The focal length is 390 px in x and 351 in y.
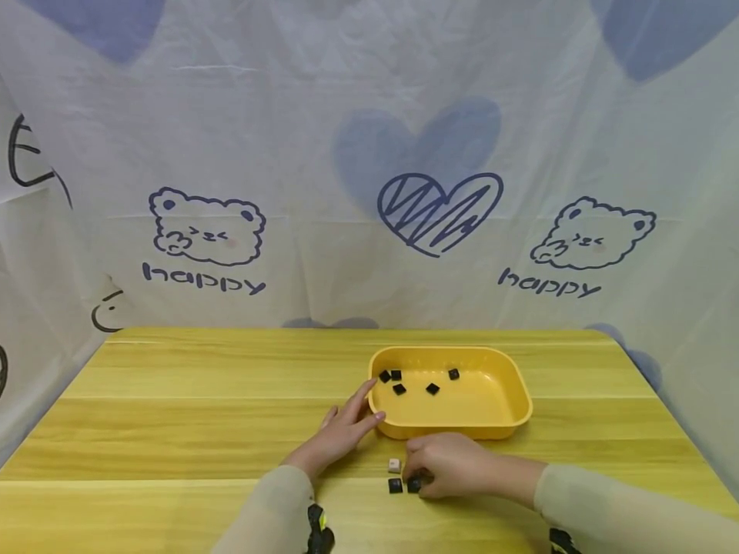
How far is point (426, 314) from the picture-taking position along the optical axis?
30.58 inches

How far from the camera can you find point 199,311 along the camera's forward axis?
760mm

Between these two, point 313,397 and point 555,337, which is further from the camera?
point 555,337

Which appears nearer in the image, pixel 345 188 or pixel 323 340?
pixel 345 188

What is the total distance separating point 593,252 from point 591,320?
0.190 metres

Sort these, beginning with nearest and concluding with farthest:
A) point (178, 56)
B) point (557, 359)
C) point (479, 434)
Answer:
point (178, 56) < point (479, 434) < point (557, 359)

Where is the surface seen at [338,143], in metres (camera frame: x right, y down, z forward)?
(-0.041, -0.193, 0.506)

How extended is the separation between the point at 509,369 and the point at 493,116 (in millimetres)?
428

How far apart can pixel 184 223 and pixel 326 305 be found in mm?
291

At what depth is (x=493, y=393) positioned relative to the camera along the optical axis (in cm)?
64.4

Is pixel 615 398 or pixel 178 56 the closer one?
pixel 178 56

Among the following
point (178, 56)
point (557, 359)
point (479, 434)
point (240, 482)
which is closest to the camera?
point (178, 56)

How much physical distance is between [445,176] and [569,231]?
0.247 m

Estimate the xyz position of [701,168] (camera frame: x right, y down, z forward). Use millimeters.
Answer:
(472, -171, 538)

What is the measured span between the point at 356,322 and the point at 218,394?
0.940ft

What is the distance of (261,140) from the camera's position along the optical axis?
1.685 feet

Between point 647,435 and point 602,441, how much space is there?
79 millimetres

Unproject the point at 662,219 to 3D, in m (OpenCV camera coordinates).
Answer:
(0.469, -0.102, 0.606)

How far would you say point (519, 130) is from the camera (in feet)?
1.671

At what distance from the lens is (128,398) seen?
0.644 meters

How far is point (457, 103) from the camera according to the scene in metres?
0.476

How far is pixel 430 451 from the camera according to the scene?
47.5cm

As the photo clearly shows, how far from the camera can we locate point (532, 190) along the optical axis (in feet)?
1.889
